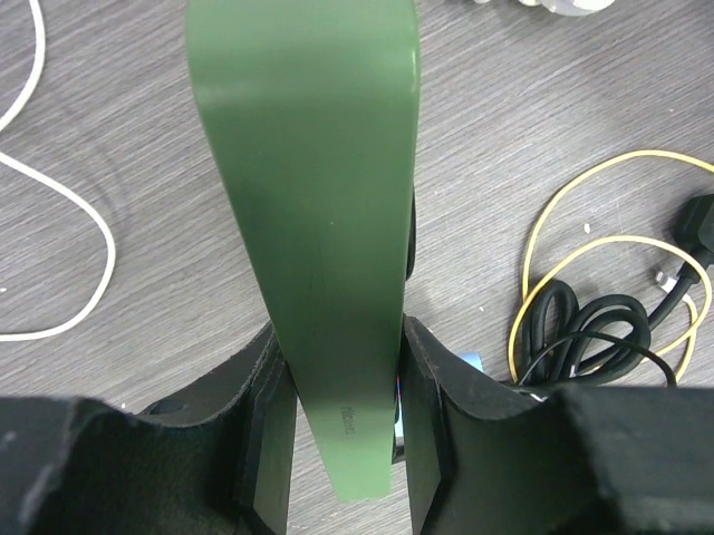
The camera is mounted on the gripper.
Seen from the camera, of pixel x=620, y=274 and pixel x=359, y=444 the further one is pixel x=620, y=274.
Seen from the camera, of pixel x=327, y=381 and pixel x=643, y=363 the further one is pixel x=643, y=363.
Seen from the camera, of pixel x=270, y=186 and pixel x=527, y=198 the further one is pixel x=527, y=198.
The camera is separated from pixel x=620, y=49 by 9.7 in.
